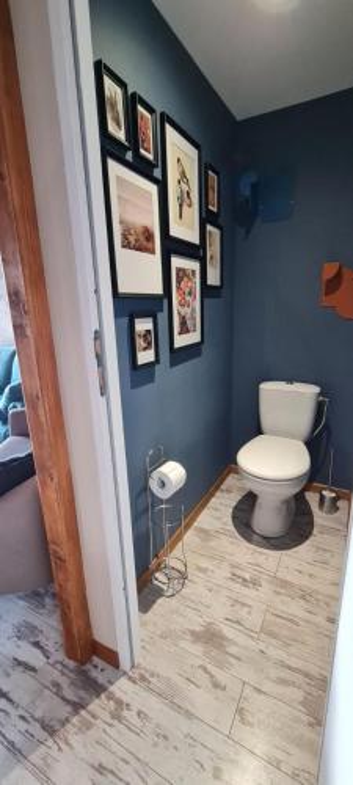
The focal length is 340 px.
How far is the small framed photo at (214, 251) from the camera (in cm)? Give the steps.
Edges: (213, 224), (212, 288)
True size ≈ 34.7 cm
Size in the image = sqrt((213 - 212)^2 + (288 - 224)^2) = 64 px
Distance = focal length * true size / size in the image = 340 * 34.7 / 64 = 184.3 cm
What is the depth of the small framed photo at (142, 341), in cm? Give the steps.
Edges: (142, 315), (146, 366)
True size ≈ 19.7 cm
Size in the image = sqrt((146 - 142)^2 + (366 - 315)^2) = 51 px
Distance = focal length * true size / size in the image = 340 * 19.7 / 51 = 131.3 cm
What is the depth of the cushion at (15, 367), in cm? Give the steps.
Edges: (15, 351), (15, 383)
True size ≈ 25.8 cm
Size in the image = 383 - 351 = 32 px
Distance = focal length * true size / size in the image = 340 * 25.8 / 32 = 274.1 cm
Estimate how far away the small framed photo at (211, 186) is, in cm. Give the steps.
Edges: (211, 166), (212, 215)
True size ≈ 25.2 cm
Size in the image = sqrt((212 - 211)^2 + (215 - 166)^2) = 49 px
Distance = focal length * true size / size in the image = 340 * 25.2 / 49 = 174.9 cm
